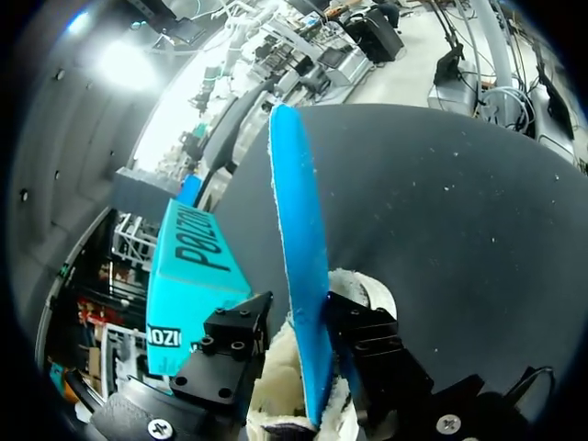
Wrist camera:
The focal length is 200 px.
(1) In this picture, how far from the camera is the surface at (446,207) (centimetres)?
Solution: It's 13.7cm away.
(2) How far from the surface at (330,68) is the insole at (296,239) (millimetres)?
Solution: 1951mm
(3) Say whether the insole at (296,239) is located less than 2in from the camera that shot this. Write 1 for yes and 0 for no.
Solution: 0
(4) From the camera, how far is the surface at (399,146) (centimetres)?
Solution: About 19.1cm.
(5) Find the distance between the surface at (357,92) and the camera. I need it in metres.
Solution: Estimated at 1.464m.
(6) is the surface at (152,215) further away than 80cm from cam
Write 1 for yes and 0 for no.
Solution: 1
